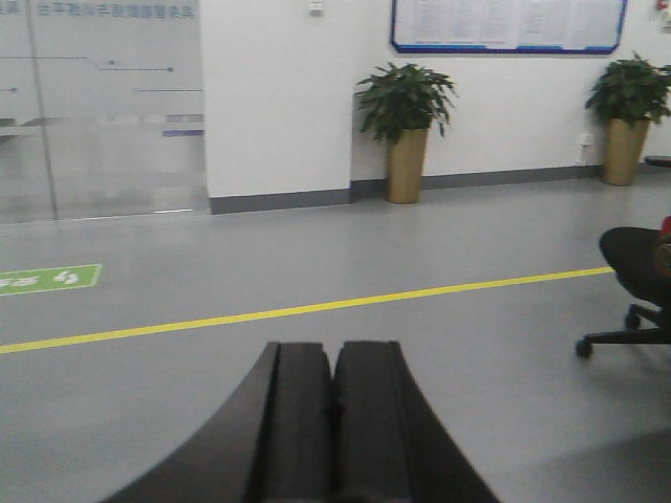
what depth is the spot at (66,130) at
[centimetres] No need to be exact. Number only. 292
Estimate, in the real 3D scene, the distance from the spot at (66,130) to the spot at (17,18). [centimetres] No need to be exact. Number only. 60
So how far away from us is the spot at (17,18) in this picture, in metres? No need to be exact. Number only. 2.71
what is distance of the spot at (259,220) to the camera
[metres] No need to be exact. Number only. 3.16
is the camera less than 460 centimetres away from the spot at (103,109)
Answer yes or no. yes
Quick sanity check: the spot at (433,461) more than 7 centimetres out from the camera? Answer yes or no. yes
